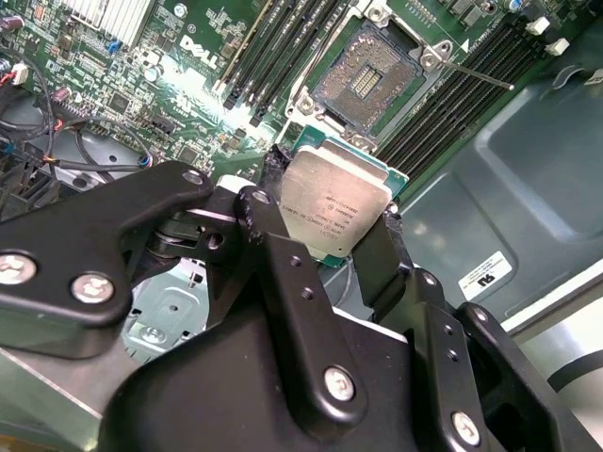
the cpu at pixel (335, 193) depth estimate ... 143 mm.
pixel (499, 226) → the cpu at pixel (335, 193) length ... 126 mm.
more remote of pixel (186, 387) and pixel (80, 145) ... Pixel (80, 145).
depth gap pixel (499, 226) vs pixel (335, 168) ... 79 mm.
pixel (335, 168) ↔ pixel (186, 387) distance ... 97 mm.
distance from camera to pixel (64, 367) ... 58 mm.
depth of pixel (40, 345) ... 56 mm.
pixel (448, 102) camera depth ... 258 mm.
